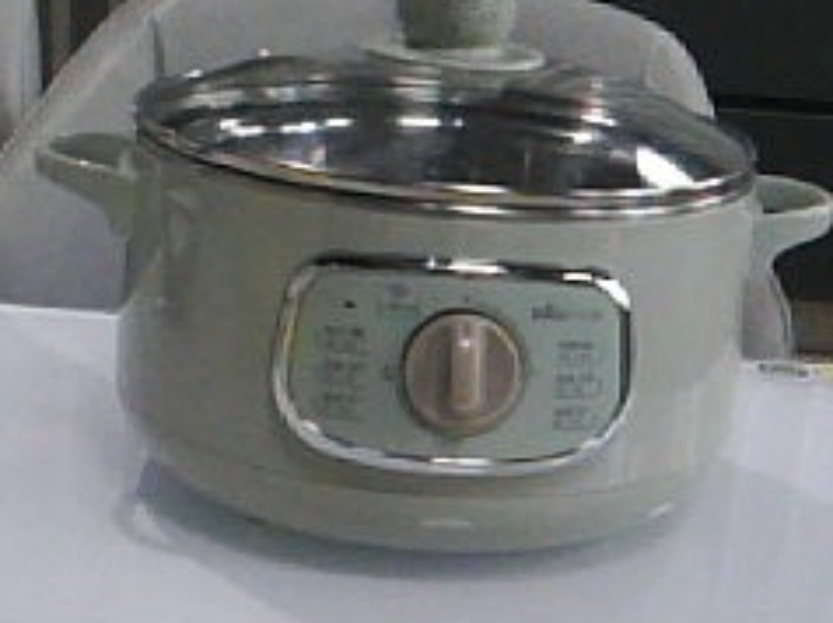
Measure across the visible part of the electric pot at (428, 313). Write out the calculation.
True size ≈ 18.1 cm
Edges: (432, 63), (444, 546)
Apparent size = sqrt((444 - 432)^2 + (546 - 63)^2) = 483 px
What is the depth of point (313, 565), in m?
0.62
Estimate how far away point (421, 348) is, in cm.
56.5
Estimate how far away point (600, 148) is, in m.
0.61
